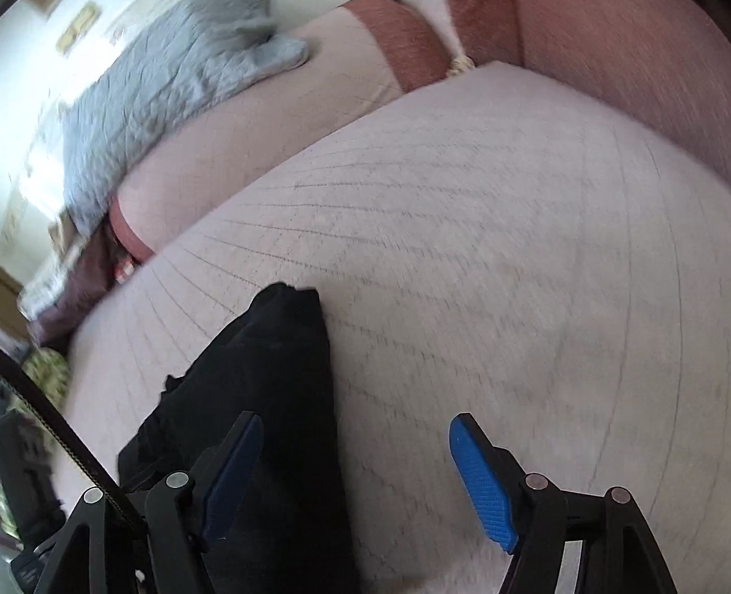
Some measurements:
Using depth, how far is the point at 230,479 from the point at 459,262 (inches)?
7.1 inches.
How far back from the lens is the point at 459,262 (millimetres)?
203 millimetres.
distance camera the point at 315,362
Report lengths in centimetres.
18.2 centimetres.
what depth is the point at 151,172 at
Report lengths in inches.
20.8 inches.
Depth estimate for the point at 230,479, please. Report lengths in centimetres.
7.4 centimetres.
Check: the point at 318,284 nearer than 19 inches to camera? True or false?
True.
